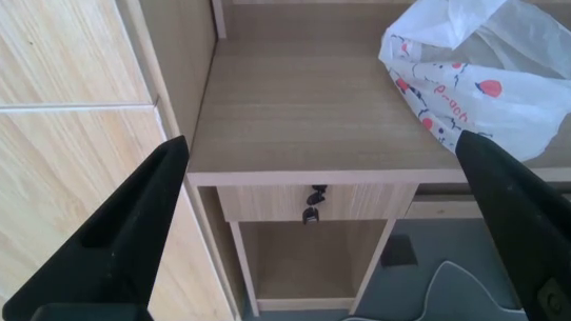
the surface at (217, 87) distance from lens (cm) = 56.0
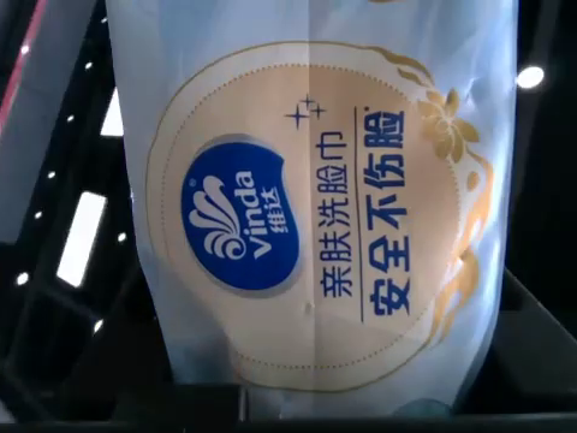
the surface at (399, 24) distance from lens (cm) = 5.8
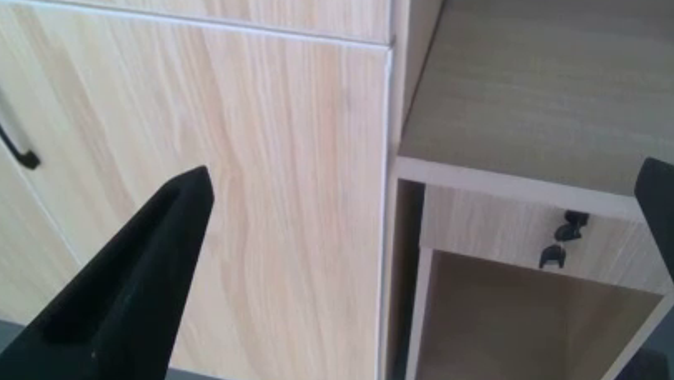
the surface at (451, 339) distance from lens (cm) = 99.9
